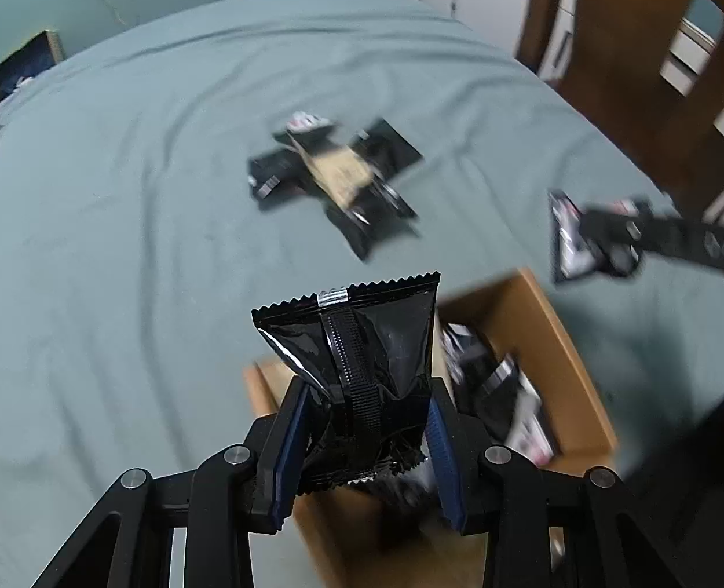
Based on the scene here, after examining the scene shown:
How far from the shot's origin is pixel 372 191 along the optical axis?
290 mm

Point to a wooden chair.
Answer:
[650, 15]

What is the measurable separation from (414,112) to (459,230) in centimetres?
18.1

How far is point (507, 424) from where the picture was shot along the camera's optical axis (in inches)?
7.32

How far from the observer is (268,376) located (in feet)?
0.567

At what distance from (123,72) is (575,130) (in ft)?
2.469

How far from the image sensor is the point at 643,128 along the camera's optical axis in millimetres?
415

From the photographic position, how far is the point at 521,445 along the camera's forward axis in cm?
19.8

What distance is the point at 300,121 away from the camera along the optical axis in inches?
12.52

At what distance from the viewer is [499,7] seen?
922 millimetres

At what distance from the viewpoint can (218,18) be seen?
0.545 m

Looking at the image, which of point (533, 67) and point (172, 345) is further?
point (533, 67)

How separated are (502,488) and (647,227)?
13.6 cm

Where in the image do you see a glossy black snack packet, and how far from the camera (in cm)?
(358,355), 11.3 cm

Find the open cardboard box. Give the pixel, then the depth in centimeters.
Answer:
(575,362), 18.0 centimeters

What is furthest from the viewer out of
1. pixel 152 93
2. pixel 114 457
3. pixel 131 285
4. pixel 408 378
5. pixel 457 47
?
pixel 457 47

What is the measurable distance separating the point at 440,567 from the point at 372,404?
0.347 ft

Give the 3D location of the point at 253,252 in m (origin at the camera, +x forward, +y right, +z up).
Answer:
(0.280, -0.088, 0.033)

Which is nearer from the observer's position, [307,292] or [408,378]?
[408,378]

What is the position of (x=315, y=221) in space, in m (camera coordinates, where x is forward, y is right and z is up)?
(0.300, -0.040, 0.062)
